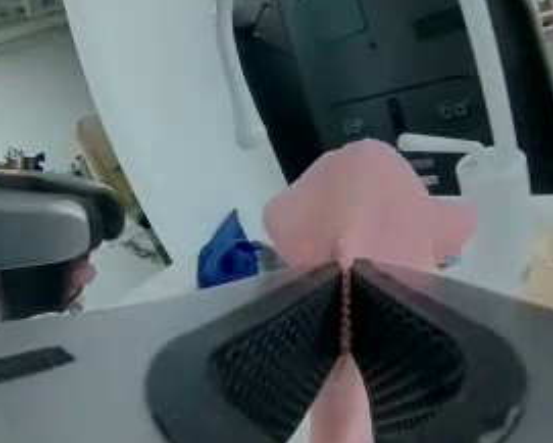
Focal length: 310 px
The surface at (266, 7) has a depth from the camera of 82.9cm.
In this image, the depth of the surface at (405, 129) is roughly 53.3cm.
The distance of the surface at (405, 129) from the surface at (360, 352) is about 51.6cm.
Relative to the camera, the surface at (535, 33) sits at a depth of 32.3cm.
